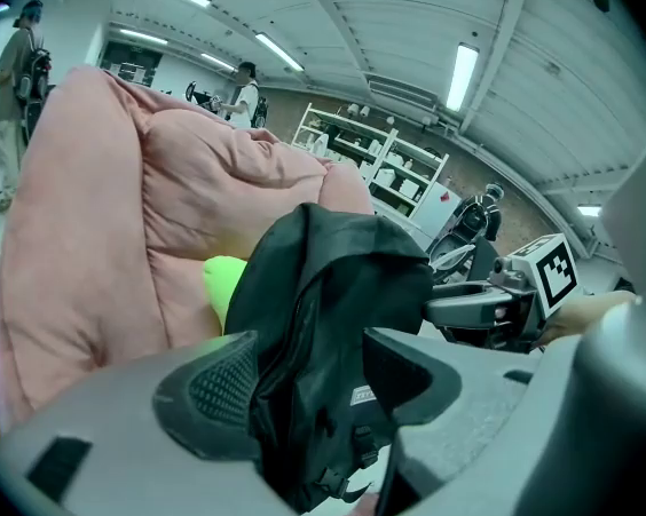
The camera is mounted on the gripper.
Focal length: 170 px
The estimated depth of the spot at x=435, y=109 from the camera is 2.065 m.
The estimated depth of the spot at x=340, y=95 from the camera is 2.998 m.
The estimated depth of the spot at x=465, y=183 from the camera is 2.637 m.
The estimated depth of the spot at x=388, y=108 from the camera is 2.699 m.
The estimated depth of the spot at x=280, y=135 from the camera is 3.793 m.
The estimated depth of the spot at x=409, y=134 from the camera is 2.744 m.
